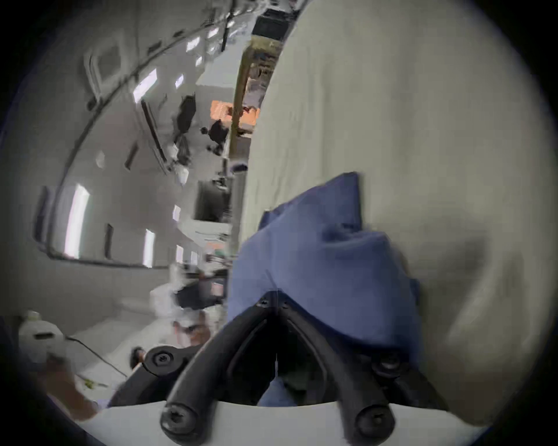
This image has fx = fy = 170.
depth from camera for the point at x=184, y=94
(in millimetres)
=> Approx. 5245 millimetres.
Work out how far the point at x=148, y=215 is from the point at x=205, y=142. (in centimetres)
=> Approx. 443.5 centimetres.
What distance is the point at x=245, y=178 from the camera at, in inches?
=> Approx. 84.0 inches.
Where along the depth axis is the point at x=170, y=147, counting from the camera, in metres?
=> Approx. 5.967 metres.
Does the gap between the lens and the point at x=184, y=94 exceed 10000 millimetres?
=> No.
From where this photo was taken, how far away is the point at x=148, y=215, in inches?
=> Approx. 235.4 inches.
